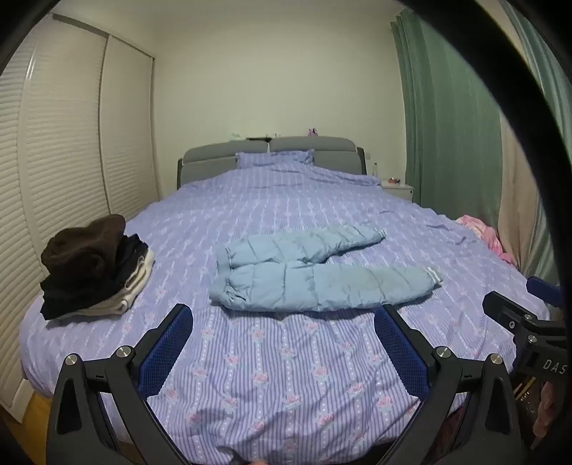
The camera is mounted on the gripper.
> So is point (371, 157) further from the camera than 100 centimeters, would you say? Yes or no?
Yes.
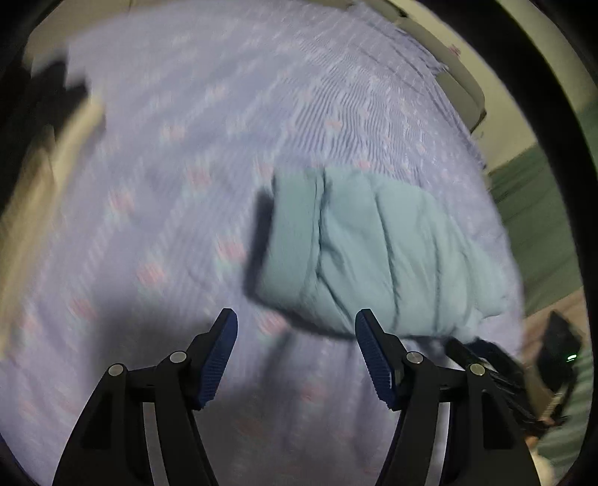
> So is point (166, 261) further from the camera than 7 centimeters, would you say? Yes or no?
Yes.
